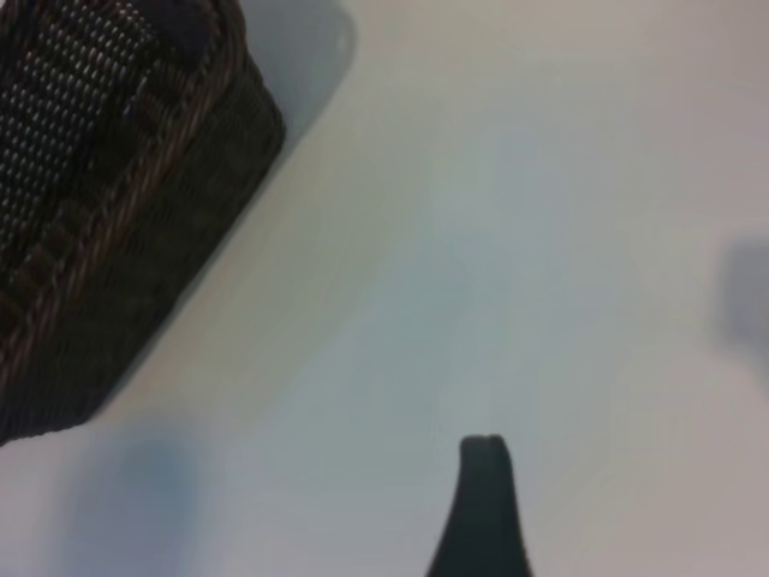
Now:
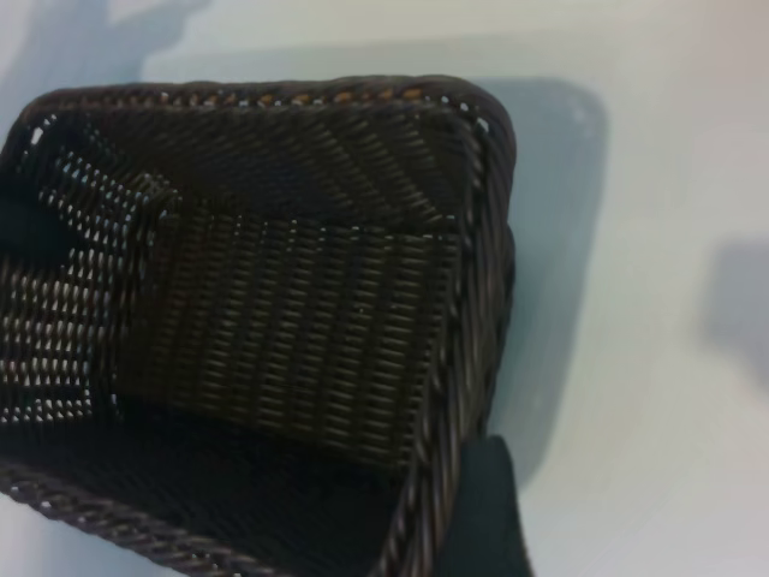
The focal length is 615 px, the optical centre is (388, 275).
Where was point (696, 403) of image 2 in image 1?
[719, 397]
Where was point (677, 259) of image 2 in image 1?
[704, 251]
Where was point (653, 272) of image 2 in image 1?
[679, 264]
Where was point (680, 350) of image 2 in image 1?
[705, 343]
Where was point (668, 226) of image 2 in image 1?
[696, 218]
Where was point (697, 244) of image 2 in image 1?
[725, 237]
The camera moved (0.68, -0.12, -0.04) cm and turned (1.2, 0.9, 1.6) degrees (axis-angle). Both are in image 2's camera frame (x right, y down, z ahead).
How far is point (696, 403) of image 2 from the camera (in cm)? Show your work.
In image 1: (719, 397)
Lens distortion: small
With the camera's turn undone = (719, 397) rotated by (-1.2, -0.9, -1.6) degrees = (711, 400)
Shift in x = 711 - 696 = 15 px
Pixels from centre = 711 - 388 = 323 px
Depth = (focal length · move right - pixels from centre · move ahead) / shift = (615 · 0.68 - 323 · (-0.04)) / 15 = (418.2 - (-12.92)) / 15 = 431.12 / 15 = 28.7 cm
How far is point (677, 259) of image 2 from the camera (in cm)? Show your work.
In image 1: (704, 251)
Lens distortion: small
With the camera's turn undone = (704, 251) rotated by (-1.2, -0.9, -1.6) degrees = (691, 255)
Shift in x = 691 - 677 = 14 px
Pixels from centre = 691 - 388 = 303 px
Depth = (focal length · move right - pixels from centre · move ahead) / shift = (615 · 0.68 - 303 · (-0.04)) / 14 = (418.2 - (-12.12)) / 14 = 430.32 / 14 = 30.7 cm
